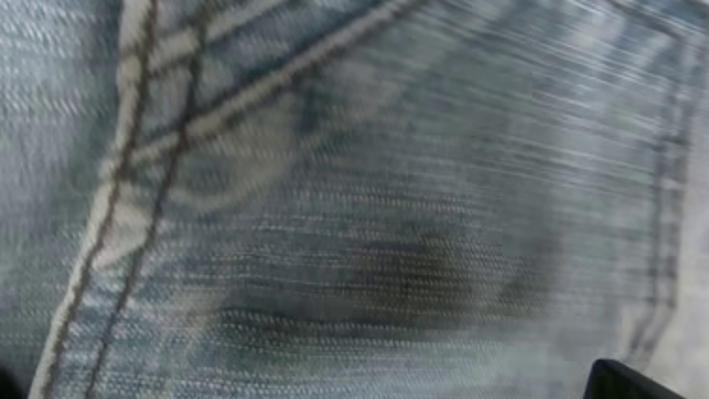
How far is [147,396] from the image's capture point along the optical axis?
0.337ft

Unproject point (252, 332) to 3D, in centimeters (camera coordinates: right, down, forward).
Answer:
(-1.8, 2.4, 10.9)

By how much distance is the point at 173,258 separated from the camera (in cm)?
9.8

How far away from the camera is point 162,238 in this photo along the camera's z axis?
96 millimetres

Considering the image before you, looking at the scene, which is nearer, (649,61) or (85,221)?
(85,221)

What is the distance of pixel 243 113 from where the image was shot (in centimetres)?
9.5

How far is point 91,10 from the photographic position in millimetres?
82

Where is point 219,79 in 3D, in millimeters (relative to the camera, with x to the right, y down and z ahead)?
(-21, -18, 92)

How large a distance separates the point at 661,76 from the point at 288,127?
82mm

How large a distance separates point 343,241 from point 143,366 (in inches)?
1.58

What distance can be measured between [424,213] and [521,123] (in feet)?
0.087

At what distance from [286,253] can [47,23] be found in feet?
0.173

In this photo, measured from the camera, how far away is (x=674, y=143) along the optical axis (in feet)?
0.461

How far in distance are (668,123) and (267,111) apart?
0.091 meters

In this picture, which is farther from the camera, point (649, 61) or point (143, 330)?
point (649, 61)

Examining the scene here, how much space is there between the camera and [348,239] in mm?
110

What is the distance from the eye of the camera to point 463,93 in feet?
0.372

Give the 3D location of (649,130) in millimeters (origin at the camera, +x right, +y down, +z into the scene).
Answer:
(62, -15, 136)

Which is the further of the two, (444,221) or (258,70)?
(444,221)

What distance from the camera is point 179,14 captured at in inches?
3.40
